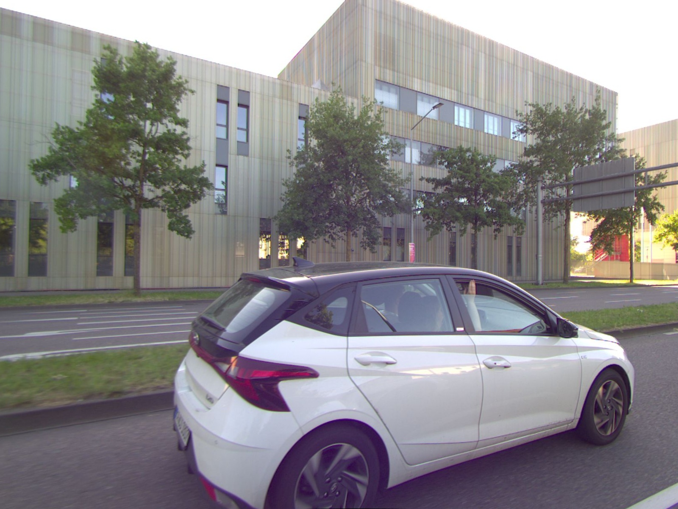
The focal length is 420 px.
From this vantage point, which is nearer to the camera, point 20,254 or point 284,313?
point 284,313

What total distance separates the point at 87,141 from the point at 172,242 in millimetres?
9473

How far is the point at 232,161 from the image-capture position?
26829mm

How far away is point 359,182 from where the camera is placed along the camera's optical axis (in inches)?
798

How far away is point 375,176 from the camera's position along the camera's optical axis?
66.0ft

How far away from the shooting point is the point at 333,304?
2.38m

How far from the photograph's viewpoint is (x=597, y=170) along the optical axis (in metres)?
27.3

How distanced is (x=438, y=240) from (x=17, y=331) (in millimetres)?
30492

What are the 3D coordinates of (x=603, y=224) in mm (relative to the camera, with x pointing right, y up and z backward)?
(24475, 2694, -37429)

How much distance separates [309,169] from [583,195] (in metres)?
20.1

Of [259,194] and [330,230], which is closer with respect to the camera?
[330,230]

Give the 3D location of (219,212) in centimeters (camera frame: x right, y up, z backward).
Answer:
(-742, 252, -2639)

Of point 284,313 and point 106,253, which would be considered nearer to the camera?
point 284,313

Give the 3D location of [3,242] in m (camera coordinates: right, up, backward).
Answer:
(-16.70, 0.58, -21.70)

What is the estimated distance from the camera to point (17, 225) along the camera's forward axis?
2169cm

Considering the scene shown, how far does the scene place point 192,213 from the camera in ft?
84.1

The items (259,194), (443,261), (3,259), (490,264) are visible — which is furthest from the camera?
(490,264)

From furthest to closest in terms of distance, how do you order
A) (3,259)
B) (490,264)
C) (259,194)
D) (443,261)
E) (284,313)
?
(490,264) > (443,261) > (259,194) > (3,259) > (284,313)

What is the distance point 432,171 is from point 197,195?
20637mm

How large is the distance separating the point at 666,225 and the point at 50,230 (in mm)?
52533

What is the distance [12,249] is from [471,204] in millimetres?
26036

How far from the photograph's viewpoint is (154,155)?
67.9 ft

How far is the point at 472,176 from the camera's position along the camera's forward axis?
25.8 meters
